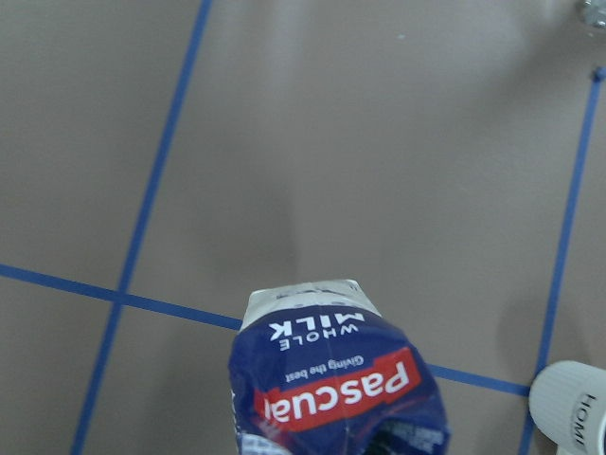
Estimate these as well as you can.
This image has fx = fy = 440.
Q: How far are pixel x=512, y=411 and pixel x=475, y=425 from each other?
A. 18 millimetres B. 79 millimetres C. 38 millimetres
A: C.
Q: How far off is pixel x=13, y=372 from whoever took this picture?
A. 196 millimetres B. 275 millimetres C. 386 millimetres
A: C.
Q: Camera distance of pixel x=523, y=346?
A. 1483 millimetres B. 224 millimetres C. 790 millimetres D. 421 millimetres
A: D.
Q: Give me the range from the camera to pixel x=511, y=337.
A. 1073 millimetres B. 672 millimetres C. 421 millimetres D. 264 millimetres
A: C.
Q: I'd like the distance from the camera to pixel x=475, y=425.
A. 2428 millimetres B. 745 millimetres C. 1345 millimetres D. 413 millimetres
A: D.
